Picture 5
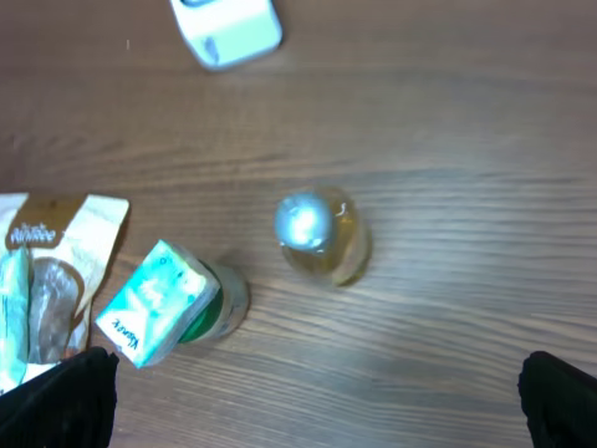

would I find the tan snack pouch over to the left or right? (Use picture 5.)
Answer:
left
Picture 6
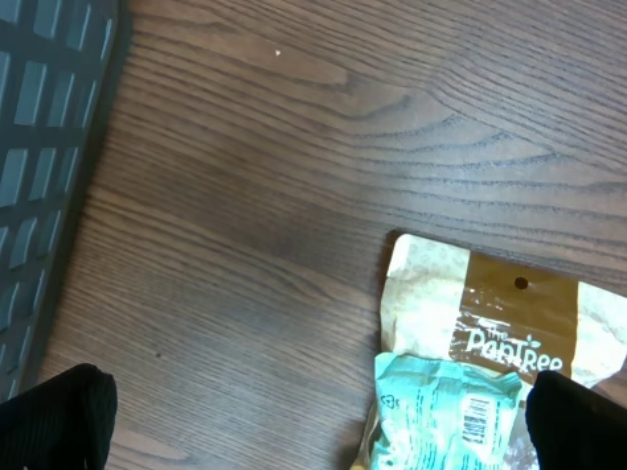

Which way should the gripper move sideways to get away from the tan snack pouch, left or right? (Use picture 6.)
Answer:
left
